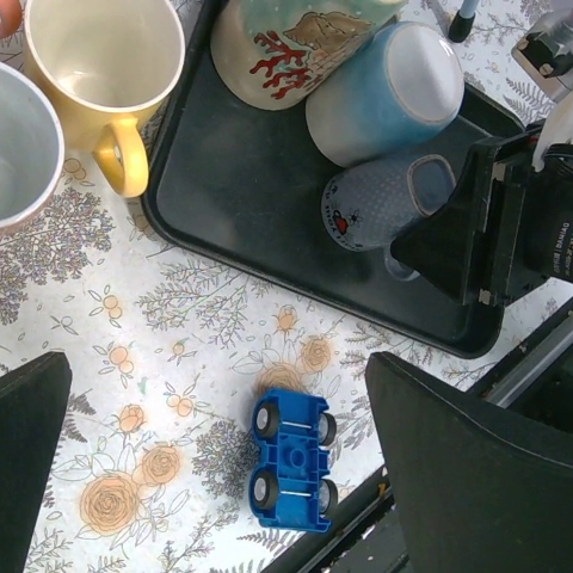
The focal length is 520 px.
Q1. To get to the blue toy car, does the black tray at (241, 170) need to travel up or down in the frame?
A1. down

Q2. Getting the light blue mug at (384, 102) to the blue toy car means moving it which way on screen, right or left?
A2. left

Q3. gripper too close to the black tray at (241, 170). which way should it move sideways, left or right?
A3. left

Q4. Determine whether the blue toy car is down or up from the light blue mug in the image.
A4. down

